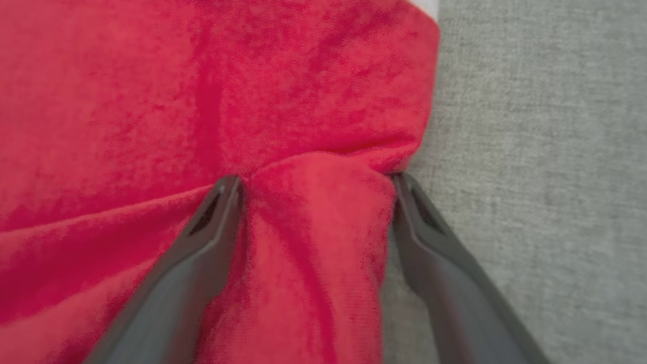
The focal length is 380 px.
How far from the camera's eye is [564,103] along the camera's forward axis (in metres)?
0.107

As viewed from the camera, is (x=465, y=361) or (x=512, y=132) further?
(x=512, y=132)

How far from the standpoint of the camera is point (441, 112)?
4.33 inches

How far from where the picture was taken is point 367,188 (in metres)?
0.091

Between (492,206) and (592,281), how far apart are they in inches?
1.02

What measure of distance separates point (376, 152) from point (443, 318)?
0.042 metres

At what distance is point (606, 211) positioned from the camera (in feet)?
0.308

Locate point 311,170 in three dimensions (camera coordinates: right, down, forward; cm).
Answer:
(-0.3, -0.3, 8.9)

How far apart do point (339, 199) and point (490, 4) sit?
0.094 meters

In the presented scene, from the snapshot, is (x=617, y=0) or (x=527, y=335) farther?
(x=617, y=0)

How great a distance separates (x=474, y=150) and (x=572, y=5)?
0.068 metres

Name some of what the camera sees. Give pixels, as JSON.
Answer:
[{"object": "garment", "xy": [118, 73]}]

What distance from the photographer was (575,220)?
0.308 feet

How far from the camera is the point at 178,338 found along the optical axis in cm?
6.7

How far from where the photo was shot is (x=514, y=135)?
105 millimetres

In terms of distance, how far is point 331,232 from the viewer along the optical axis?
82 millimetres

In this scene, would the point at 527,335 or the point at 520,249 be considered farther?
the point at 520,249

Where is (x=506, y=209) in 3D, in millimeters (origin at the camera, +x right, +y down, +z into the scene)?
(46, 7, 97)
